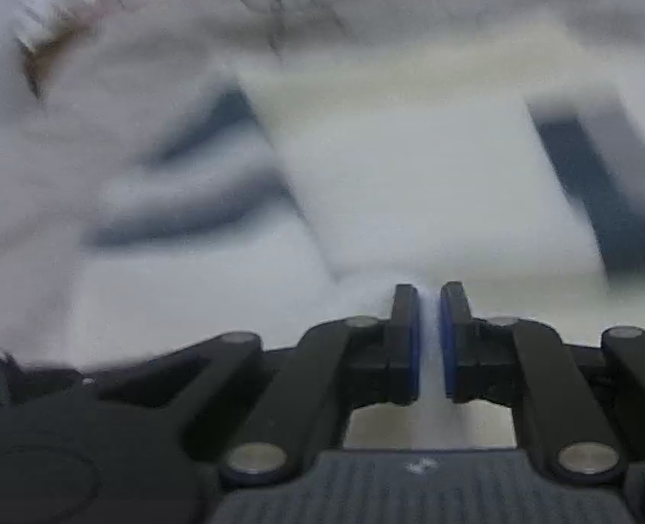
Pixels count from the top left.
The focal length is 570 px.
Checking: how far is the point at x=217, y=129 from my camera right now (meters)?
0.440 meters
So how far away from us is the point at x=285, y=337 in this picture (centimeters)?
27.5 centimeters
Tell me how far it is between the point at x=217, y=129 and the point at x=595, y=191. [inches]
11.4 inches
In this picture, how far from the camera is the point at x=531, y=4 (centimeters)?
52.6 centimeters
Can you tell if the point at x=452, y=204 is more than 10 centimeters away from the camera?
yes
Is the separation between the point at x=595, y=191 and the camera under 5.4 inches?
no
